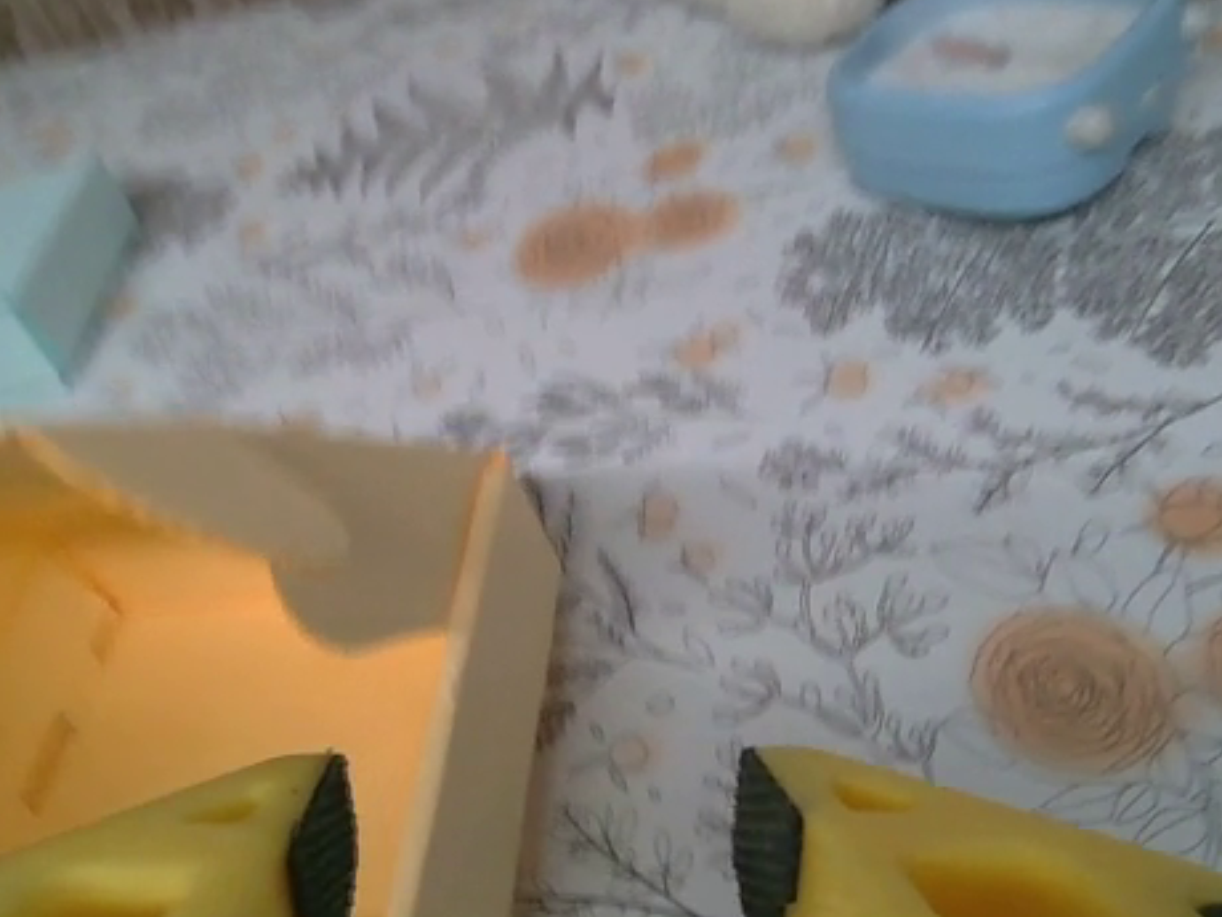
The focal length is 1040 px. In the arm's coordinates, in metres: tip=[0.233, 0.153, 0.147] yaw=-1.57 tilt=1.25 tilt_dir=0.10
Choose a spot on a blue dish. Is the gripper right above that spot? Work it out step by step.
Blue dish: at (1024, 152)
Spot straight below the gripper: below the picture
Offset right in the picture ~ 0.115 m
Offset up in the picture ~ 0.216 m
Picture right, in the arm's axes = (cos(yaw), sin(yaw)) = (cos(-1.57), sin(-1.57)) = (0.001, -1.000)
Picture up, in the arm's axes = (-sin(yaw), cos(yaw)) = (1.000, 0.001)
Move = offset right * picture right + offset up * picture up = 0.115 * (0.001, -1.000) + 0.216 * (1.000, 0.001) = (0.216, -0.115) m
Target = tip + move = (0.233, 0.153) + (0.216, -0.115) = (0.449, 0.038) m
Length of the move = sqrt(0.216**2 + (-0.115)**2) = 0.245 m
Lined up (within 0.02 m)? 0.245 >= 0.02, so no
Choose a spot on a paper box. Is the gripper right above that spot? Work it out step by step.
Paper box: at (144, 610)
Spot straight below the gripper: below the picture
Offset right in the picture ~ -0.155 m
Offset up in the picture ~ 0.131 m
Picture right, in the arm's axes = (cos(yaw), sin(yaw)) = (cos(-1.57), sin(-1.57)) = (0.001, -1.000)
Picture up, in the arm's axes = (-sin(yaw), cos(yaw)) = (1.000, 0.001)
Move = offset right * picture right + offset up * picture up = -0.155 * (0.001, -1.000) + 0.131 * (1.000, 0.001) = (0.131, 0.155) m
Target = tip + move = (0.233, 0.153) + (0.131, 0.155) = (0.364, 0.308) m
Length of the move = sqrt(0.131**2 + 0.155**2) = 0.203 m
Lined up (within 0.02 m)? 0.203 >= 0.02, so no
